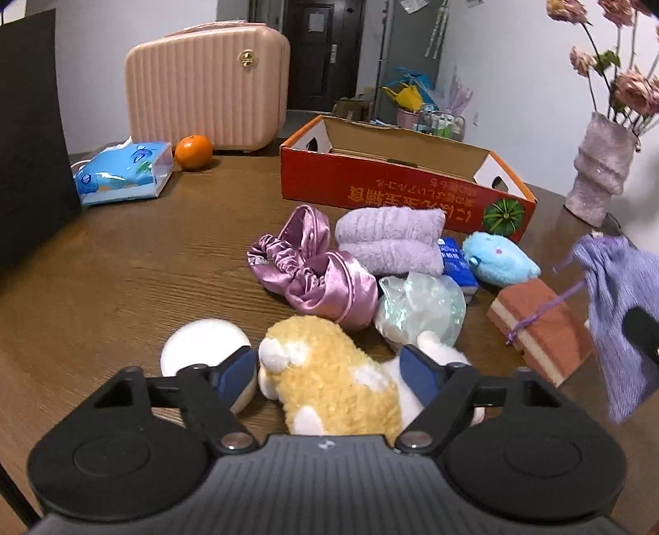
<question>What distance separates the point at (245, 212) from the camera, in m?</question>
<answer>0.361 m</answer>
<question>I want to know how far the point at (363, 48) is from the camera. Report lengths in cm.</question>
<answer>363.4 cm</answer>
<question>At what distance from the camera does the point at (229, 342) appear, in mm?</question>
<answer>180 mm</answer>
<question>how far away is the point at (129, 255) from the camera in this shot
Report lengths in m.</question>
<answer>0.283 m</answer>
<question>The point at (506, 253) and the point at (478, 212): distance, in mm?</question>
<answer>90 mm</answer>
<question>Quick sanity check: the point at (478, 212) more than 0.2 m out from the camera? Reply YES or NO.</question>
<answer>YES</answer>
